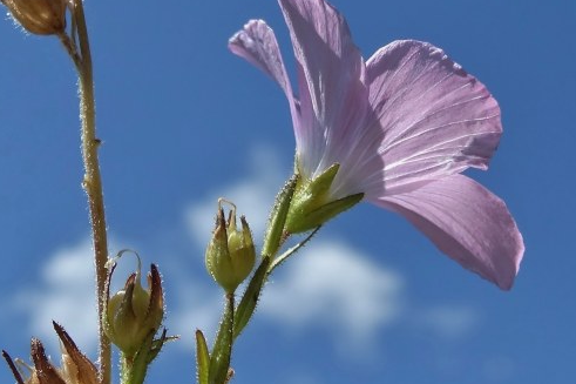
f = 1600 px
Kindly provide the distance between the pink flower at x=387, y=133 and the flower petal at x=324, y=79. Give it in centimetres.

Around 0.7cm.

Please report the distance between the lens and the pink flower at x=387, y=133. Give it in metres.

Around 0.137m.

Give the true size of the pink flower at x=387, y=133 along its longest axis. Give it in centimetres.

Around 3.0cm.

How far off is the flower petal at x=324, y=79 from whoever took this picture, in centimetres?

Around 13.6cm.

